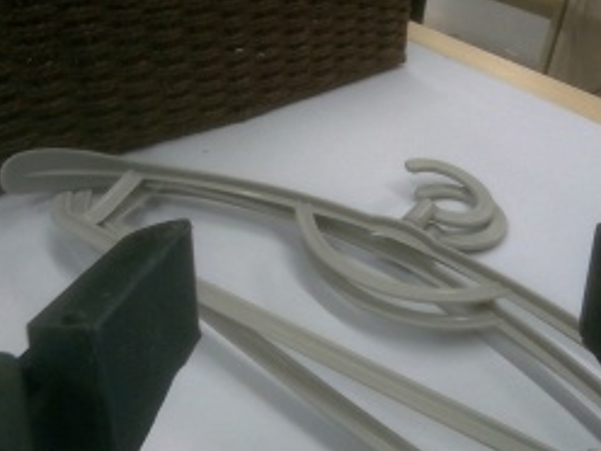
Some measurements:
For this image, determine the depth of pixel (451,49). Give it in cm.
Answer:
It's about 57.0 cm away.
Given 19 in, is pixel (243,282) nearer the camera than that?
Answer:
Yep.
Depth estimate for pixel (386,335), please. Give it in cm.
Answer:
I'd estimate 25.2 cm.
